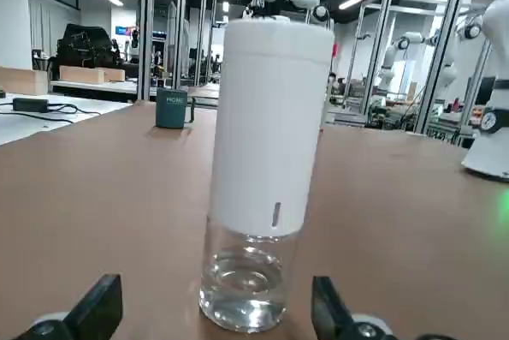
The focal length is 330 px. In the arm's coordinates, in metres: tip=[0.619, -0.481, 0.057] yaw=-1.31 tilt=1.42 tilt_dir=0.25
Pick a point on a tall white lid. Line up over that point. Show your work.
Tall white lid: pixel (269, 124)
Spot straight below the gripper: below the picture
Error right in the picture ≈ 0.018 m
Error up in the picture ≈ 0.038 m
Picture right, in the arm's axes = (cos(yaw), sin(yaw)) = (cos(-1.31), sin(-1.31)) = (0.258, -0.966)
Picture up, in the arm's axes = (-sin(yaw), cos(yaw)) = (0.966, 0.258)
Move = error right × picture right + error up × picture up = 0.018 × (0.258, -0.966) + 0.038 × (0.966, 0.258) = (0.041, -0.008) m
New position = tip + move = (0.619, -0.481) + (0.041, -0.008) = (0.660, -0.489) m
Distance to move = √(0.041² + (-0.008)²) = 0.042 m
Already lined up (within 0.02 m)? 0.042 ≥ 0.02, so no
